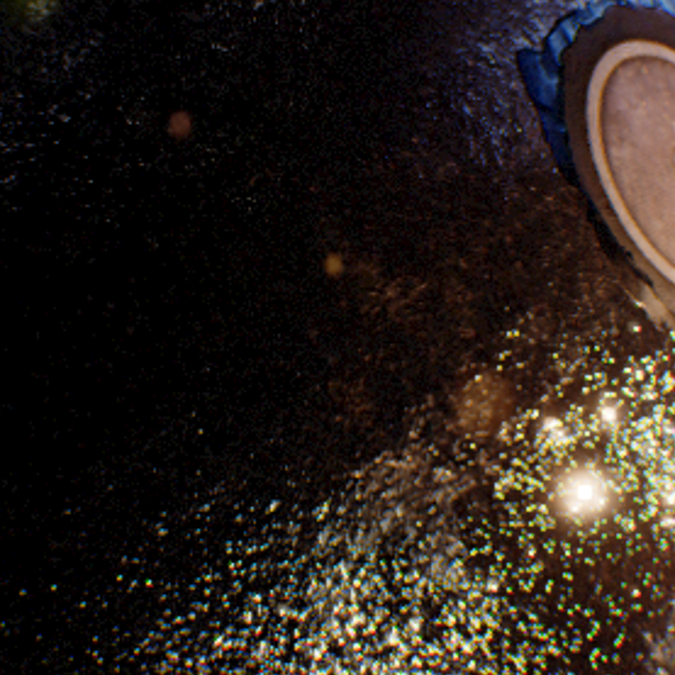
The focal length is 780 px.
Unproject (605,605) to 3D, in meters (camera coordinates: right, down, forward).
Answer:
(0.69, 0.68, 2.27)

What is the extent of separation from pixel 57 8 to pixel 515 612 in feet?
6.05

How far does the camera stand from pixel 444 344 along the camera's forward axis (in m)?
2.15

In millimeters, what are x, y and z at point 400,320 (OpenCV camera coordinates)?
(161, -58, 2087)

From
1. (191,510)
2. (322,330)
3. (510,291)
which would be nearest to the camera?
(191,510)

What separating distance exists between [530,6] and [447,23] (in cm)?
44

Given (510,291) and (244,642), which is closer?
(244,642)

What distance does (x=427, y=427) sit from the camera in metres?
2.07

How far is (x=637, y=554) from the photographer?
2378mm

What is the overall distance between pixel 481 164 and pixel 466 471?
91 cm

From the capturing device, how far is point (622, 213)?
2691 millimetres

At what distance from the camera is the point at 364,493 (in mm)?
1928

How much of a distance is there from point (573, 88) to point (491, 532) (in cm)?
154

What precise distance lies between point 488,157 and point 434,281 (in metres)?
0.50

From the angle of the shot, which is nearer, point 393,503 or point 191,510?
point 191,510

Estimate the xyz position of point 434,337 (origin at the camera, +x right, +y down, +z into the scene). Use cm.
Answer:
(25, -1, 214)

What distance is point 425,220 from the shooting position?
220 centimetres

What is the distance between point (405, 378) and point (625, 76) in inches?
64.0

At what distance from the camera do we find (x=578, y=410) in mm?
2373

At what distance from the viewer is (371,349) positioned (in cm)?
202

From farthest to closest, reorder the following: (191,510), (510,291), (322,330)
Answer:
1. (510,291)
2. (322,330)
3. (191,510)

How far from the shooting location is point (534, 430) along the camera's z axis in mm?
2266
